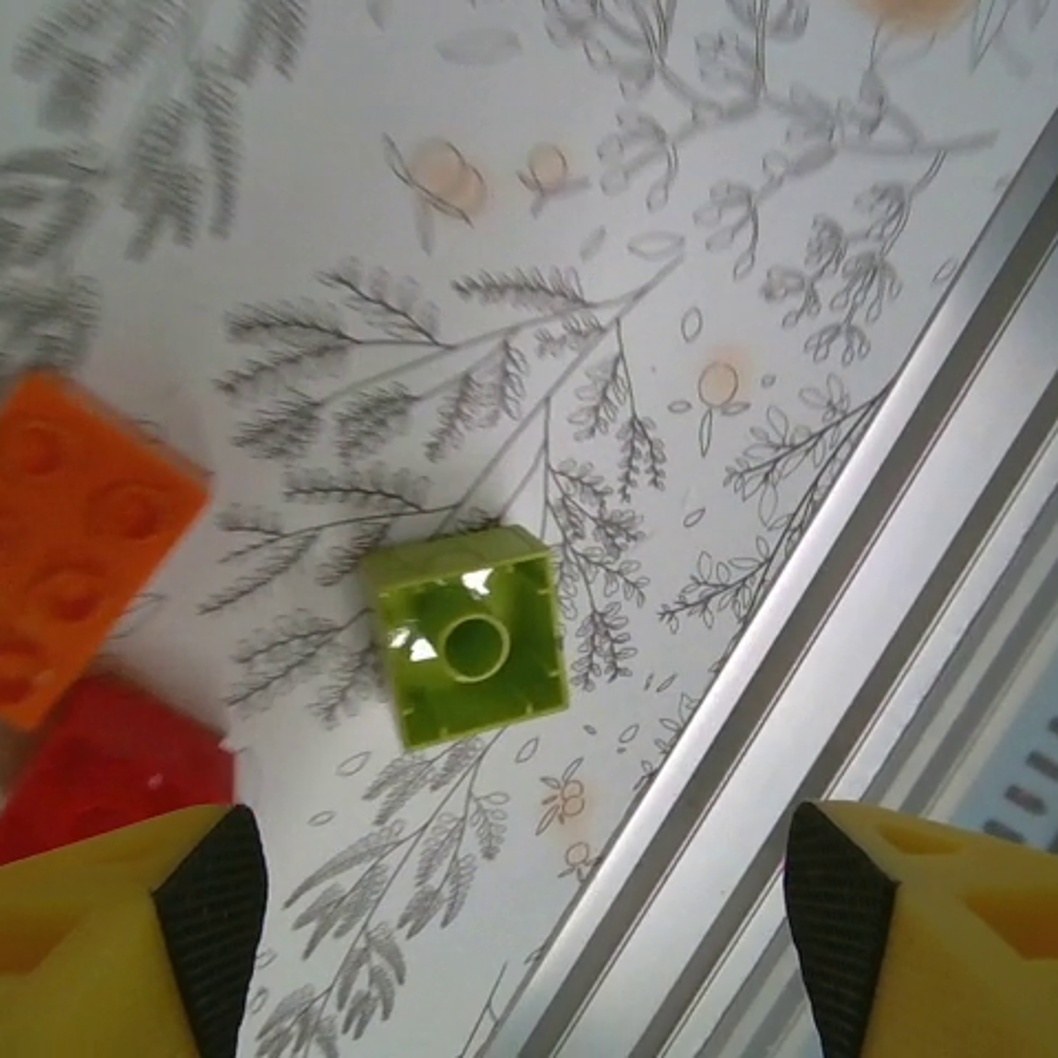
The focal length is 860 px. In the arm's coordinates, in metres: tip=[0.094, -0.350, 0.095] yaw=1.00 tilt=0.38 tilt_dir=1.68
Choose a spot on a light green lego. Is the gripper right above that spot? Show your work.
Light green lego: pixel (468, 635)
Going straight down, the gripper lands at: (417, 658)
Error right in the picture: about 0.009 m
Error up in the picture: about 0.002 m
Picture right, in the arm's axes = (cos(yaw), sin(yaw)) = (cos(1.00), sin(1.00)) = (0.540, 0.841)
Picture up, in the arm's axes = (-sin(yaw), cos(yaw)) = (-0.841, 0.540)
Move = error right * picture right + error up * picture up = 0.009 * (0.540, 0.841) + 0.002 * (-0.841, 0.540) = (0.003, 0.009) m
Target = tip + move = (0.094, -0.350) + (0.003, 0.009) = (0.097, -0.341) m
Distance to move = sqrt(0.003^2 + 0.009^2) = 0.009 m
Lined up (within 0.02 m)? 0.009 < 0.02, so yes
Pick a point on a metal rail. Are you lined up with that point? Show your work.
Metal rail: pixel (898, 596)
Going straight down, the gripper lands at: (417, 658)
Error right in the picture: about 0.119 m
Error up in the picture: about -0.007 m (measured in the arm's xy plane; from this camera angle, the point appears above the landing spot)
Picture right, in the arm's axes = (cos(yaw), sin(yaw)) = (cos(1.00), sin(1.00)) = (0.540, 0.841)
Picture up, in the arm's axes = (-sin(yaw), cos(yaw)) = (-0.841, 0.540)
Move = error right * picture right + error up * picture up = 0.119 * (0.540, 0.841) + (-0.007) * (-0.841, 0.540) = (0.070, 0.096) m
Target = tip + move = (0.094, -0.350) + (0.070, 0.096) = (0.164, -0.254) m
Distance to move = sqrt(0.070^2 + 0.096^2) = 0.119 m
Lined up (within 0.02 m)? 0.119 >= 0.02, so no
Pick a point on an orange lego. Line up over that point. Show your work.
Orange lego: pixel (27, 545)
Going straight down, the gripper lands at: (417, 658)
Error right in the picture: about -0.059 m
Error up in the picture: about 0.025 m
Picture right, in the arm's axes = (cos(yaw), sin(yaw)) = (cos(1.00), sin(1.00)) = (0.540, 0.841)
Picture up, in the arm's axes = (-sin(yaw), cos(yaw)) = (-0.841, 0.540)
Move = error right * picture right + error up * picture up = -0.059 * (0.540, 0.841) + 0.025 * (-0.841, 0.540) = (-0.053, -0.036) m
Target = tip + move = (0.094, -0.350) + (-0.053, -0.036) = (0.041, -0.386) m
Distance to move = sqrt((-0.053)^2 + (-0.036)^2) = 0.064 m
Lined up before moving (within 0.02 m)? 0.064 >= 0.02, so no
